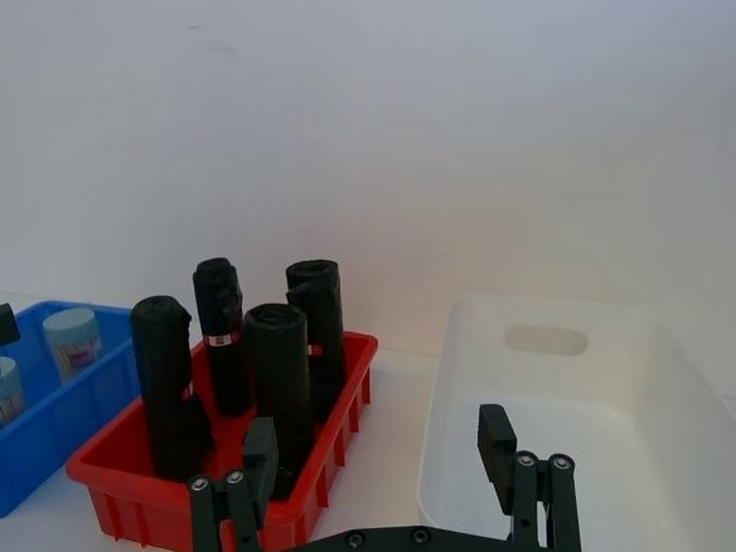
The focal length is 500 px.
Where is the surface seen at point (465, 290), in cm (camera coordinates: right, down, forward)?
(11.2, 1.7, 57.1)

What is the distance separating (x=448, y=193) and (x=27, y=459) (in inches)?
17.91

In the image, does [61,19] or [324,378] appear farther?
[61,19]

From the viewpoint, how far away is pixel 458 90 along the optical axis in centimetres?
48.9

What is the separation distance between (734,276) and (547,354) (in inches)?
7.75

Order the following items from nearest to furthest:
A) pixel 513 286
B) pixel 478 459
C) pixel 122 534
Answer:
pixel 122 534, pixel 478 459, pixel 513 286

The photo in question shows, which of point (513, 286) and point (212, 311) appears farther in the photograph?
point (513, 286)

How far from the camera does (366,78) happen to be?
1.669 feet

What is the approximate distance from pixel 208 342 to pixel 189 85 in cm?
30.1

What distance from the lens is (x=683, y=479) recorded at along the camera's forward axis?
37.2cm

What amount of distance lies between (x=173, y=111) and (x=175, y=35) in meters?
0.083

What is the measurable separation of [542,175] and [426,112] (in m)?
0.134

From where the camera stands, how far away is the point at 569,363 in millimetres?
498

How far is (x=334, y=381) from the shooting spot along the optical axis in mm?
469

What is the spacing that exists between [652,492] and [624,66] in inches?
14.45

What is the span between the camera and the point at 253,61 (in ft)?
1.749

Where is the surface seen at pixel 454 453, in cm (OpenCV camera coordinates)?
(7.8, 16.0, 44.8)

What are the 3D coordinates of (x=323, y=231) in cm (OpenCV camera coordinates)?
(-5.3, -5.3, 59.0)

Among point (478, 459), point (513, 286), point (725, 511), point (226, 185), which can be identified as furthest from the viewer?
point (226, 185)

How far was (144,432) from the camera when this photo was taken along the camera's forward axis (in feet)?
1.360

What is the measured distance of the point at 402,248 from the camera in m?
0.572

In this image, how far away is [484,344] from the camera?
51.0 centimetres

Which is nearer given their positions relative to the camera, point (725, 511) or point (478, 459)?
point (725, 511)
